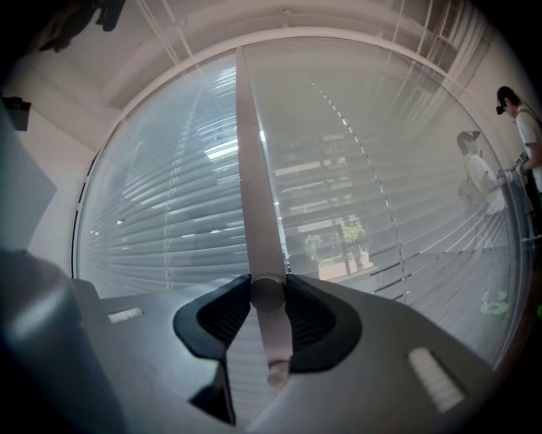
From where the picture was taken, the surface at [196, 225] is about 18.2 cm away.
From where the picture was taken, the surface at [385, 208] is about 14.3 cm away.
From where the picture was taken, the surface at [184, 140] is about 23.4 cm away.
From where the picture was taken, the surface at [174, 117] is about 27.2 cm away.
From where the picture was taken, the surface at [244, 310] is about 8.9 cm away.
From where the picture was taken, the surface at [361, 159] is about 16.6 cm away.
